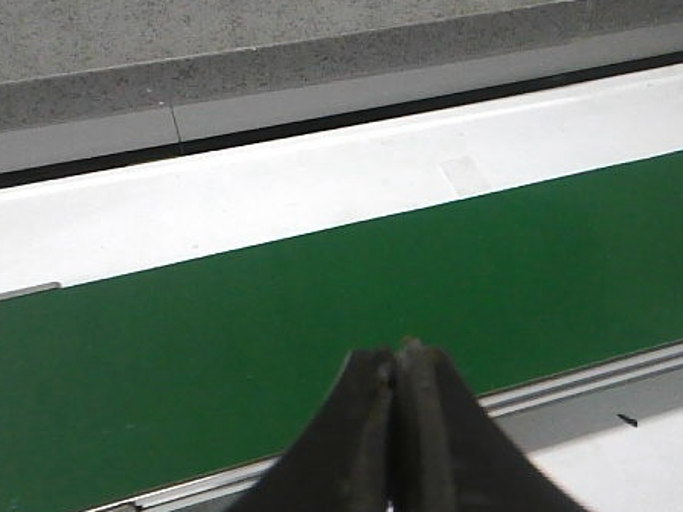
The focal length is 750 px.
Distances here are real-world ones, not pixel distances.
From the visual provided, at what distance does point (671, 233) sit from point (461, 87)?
281 mm

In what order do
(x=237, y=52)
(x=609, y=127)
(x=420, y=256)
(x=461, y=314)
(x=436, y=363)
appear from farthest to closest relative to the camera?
(x=609, y=127) > (x=237, y=52) > (x=420, y=256) > (x=461, y=314) > (x=436, y=363)

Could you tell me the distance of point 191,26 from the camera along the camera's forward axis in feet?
2.038

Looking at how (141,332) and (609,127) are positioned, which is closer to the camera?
(141,332)

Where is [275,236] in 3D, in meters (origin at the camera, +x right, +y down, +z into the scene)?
(-0.051, -0.015, 0.580)

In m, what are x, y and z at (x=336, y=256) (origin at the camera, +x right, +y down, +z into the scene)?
(-0.003, 0.000, 0.467)

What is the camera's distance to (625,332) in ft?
1.339

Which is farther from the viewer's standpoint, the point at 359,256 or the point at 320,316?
the point at 359,256

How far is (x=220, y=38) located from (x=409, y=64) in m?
0.159

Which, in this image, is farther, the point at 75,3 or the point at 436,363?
the point at 75,3

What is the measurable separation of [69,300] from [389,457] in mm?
390

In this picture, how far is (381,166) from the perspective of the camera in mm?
630

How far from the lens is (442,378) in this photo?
0.338 feet

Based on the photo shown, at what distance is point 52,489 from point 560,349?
264mm

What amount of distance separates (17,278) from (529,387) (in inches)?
14.94

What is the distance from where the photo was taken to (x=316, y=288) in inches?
17.73

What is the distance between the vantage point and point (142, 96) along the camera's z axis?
1.993 ft

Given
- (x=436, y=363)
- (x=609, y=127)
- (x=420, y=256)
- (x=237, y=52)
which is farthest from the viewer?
(x=609, y=127)

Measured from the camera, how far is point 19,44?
613 millimetres

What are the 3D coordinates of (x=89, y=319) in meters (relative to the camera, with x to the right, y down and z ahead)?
(-0.144, 0.036, 0.445)

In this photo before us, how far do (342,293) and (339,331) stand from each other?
29 millimetres

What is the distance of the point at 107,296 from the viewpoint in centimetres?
45.8

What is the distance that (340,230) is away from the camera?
48.3cm
